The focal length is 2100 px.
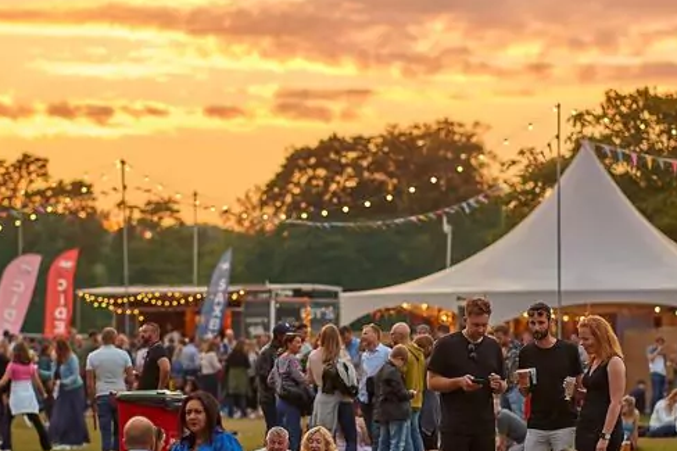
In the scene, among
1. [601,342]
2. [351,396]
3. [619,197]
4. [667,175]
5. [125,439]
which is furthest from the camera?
[667,175]

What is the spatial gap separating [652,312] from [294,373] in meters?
22.4

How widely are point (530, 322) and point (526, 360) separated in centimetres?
47

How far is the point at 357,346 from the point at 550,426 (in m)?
13.4

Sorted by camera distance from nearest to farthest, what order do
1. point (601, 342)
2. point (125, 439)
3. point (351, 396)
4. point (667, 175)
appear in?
point (125, 439) → point (601, 342) → point (351, 396) → point (667, 175)

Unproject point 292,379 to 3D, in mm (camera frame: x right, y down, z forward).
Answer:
(-487, 1614, 22006)

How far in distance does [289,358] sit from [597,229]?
20.9m

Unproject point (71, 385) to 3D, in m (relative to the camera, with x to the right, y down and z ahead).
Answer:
(-3.79, 2.26, 29.80)

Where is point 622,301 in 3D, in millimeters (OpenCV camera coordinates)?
(5395, 1451, 39929)

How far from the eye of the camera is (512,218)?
74690mm

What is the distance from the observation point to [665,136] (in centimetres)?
6927

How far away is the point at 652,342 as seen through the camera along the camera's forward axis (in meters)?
39.9

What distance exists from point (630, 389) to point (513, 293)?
288cm

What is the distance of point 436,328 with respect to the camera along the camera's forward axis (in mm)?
42363

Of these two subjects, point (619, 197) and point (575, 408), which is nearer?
point (575, 408)

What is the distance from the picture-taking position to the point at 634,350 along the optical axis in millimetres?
40548

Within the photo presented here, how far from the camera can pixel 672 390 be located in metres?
36.9

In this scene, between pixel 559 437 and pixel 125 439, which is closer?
pixel 125 439

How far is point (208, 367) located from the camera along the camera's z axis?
134 feet

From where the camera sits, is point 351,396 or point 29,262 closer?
point 351,396

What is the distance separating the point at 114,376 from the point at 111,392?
23 centimetres

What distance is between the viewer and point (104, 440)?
23.3 m

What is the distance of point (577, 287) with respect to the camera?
40368mm
